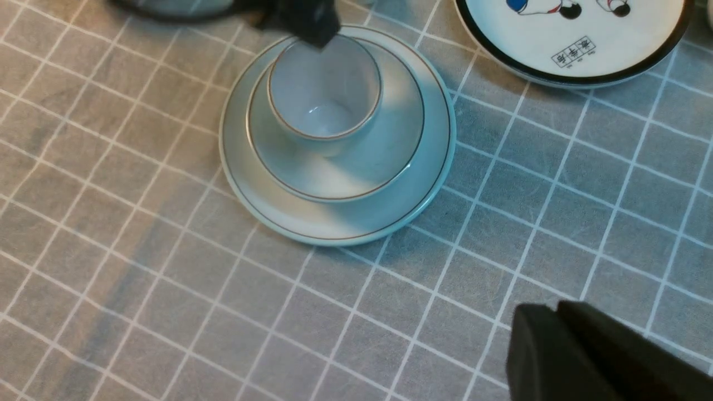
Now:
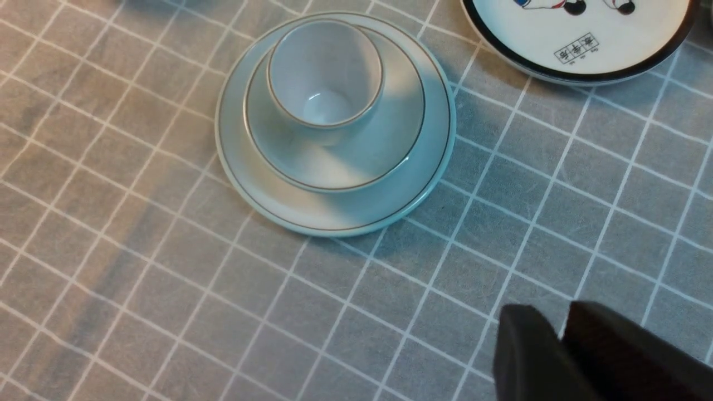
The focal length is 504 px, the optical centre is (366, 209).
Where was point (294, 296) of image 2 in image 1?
[301, 305]
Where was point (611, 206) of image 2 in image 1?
[614, 207]
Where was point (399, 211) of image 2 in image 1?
[402, 219]
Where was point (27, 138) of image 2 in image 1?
[36, 158]
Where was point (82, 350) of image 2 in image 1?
[94, 364]
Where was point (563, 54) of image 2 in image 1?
[561, 58]
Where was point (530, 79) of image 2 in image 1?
[528, 84]
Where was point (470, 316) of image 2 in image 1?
[477, 320]
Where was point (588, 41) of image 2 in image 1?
[585, 44]
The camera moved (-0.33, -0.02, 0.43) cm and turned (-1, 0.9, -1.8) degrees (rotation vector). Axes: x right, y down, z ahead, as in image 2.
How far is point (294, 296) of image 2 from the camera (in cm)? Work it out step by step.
In image 1: (301, 305)
Lens distortion: small
Corrected for the turn = (301, 305) rotated by (1, -0.9, 1.8) degrees = (290, 294)
Shift in x = 290 - 294 = -4 px, too small to triangulate
Depth by eye: about 37.6 cm
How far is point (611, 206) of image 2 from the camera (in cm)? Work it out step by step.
In image 1: (614, 207)
Lens distortion: small
Corrected for the turn = (614, 207) rotated by (1, -0.9, 1.8) degrees = (604, 206)
Shift in x = 604 - 611 = -7 px, too small to triangulate
Depth by eye: about 38.8 cm
